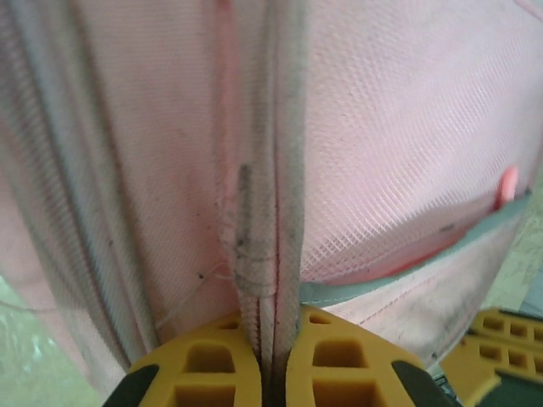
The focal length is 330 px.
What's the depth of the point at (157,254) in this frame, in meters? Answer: About 0.094 m
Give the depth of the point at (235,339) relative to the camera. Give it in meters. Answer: About 0.073 m
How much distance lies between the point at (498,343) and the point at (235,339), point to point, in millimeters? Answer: About 184 mm
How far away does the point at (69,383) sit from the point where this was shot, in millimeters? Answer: About 180 mm
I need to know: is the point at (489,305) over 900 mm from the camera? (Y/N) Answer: N
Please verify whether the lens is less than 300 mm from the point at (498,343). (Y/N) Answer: Y
